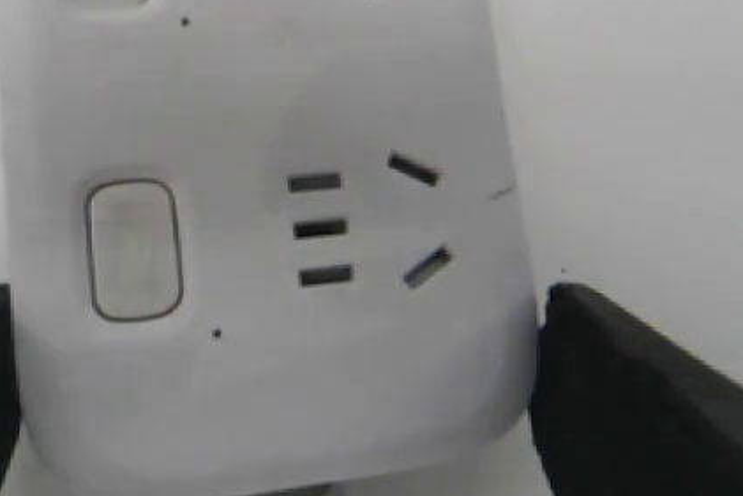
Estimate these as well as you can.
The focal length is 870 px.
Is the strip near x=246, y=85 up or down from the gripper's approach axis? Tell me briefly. It's up in the gripper's frame.
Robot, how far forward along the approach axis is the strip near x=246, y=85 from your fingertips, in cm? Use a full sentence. The approach-axis offset between the TCP and the strip near x=246, y=85 is 1.3 cm.
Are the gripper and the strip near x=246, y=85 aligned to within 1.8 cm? nope
